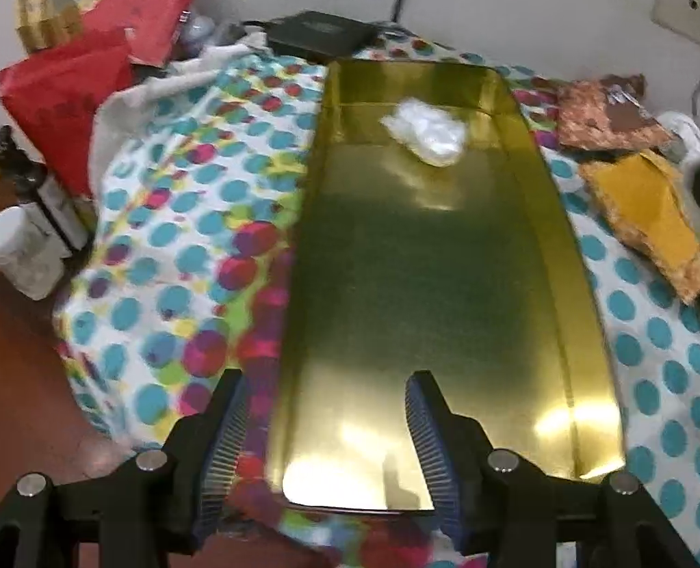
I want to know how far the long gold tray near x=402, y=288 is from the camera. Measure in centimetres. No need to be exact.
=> Somewhere near 26 centimetres.
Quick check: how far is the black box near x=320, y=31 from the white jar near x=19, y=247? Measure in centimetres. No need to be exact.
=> Somewhere around 44 centimetres.
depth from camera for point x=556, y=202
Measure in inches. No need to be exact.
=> Looks like 9 inches.
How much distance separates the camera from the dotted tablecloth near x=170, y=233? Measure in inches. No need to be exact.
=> Maybe 11 inches.
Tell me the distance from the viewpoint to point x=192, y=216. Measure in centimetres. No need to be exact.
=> I'd estimate 30 centimetres.
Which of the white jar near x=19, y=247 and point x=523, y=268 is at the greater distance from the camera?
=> the white jar near x=19, y=247
